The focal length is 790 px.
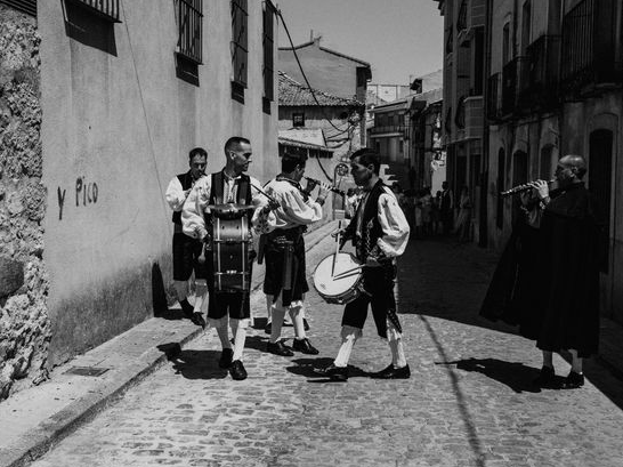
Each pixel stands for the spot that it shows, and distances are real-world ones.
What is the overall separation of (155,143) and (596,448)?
238 inches

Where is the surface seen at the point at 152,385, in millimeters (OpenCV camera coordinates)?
(-1326, 1265, 6573)

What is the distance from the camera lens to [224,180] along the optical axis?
22.0ft

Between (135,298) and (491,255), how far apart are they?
38.6 ft

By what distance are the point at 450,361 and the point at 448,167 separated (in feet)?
83.1

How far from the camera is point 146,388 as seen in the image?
21.2 ft

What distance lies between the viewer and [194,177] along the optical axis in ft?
29.0

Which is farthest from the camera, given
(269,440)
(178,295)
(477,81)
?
(477,81)

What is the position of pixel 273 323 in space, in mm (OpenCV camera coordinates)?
(-378, 893, 7786)

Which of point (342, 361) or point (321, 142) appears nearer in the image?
point (342, 361)

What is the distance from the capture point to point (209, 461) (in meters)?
4.77

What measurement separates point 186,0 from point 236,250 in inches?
198

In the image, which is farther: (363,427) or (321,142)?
(321,142)

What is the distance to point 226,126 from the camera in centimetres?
1269

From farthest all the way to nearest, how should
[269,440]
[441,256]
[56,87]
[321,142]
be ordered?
[321,142] > [441,256] > [56,87] > [269,440]

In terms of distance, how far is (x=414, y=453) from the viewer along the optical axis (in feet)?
16.2

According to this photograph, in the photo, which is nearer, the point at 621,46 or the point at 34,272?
the point at 34,272

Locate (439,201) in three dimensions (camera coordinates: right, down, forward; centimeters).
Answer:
(485, -121, 2957)

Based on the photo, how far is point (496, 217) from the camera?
63.4 ft

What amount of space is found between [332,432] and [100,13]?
14.5ft

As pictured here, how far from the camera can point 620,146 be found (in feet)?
31.6

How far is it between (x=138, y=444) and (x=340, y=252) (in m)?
2.41

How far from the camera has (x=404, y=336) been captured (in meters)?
8.74
